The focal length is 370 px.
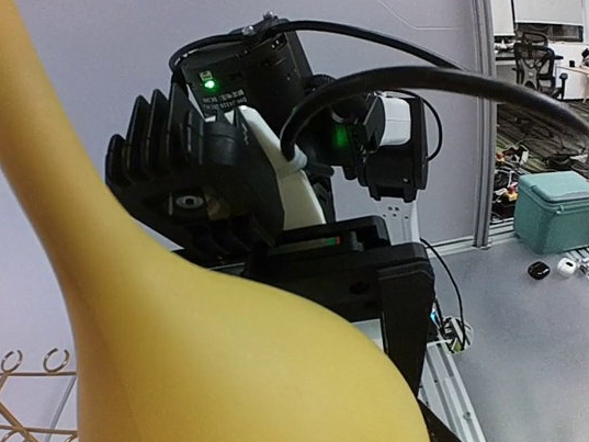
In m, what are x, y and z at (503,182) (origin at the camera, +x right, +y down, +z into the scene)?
(1.494, -0.279, 2.377)

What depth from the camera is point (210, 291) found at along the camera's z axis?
0.06 m

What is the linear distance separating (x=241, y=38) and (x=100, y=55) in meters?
0.63

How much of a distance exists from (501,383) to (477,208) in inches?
17.82

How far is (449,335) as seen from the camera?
26.20 inches

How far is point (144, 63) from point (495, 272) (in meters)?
0.90

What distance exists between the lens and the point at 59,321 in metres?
0.76

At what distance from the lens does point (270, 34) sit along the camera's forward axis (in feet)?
0.59

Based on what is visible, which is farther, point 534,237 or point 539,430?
point 534,237

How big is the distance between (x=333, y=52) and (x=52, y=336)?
87.6 centimetres

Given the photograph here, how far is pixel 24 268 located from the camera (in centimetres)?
67.1

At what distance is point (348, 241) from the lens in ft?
0.48

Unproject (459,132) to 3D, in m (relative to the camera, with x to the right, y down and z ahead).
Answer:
(0.371, -0.200, 0.772)

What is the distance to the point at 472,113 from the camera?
2.466ft

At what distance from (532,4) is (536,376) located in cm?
508.0

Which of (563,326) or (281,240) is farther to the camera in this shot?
(563,326)

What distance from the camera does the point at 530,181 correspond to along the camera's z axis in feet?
2.65

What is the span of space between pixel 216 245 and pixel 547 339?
2.401ft

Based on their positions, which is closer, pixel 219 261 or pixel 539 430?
pixel 219 261

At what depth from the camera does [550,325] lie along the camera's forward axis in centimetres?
62.2

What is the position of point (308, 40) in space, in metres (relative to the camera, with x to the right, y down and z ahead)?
(0.030, -0.349, 0.665)

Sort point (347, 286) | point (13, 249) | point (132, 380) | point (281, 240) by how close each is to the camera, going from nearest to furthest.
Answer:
point (132, 380) → point (347, 286) → point (281, 240) → point (13, 249)

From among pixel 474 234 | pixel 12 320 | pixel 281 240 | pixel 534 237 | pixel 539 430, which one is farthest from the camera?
pixel 474 234
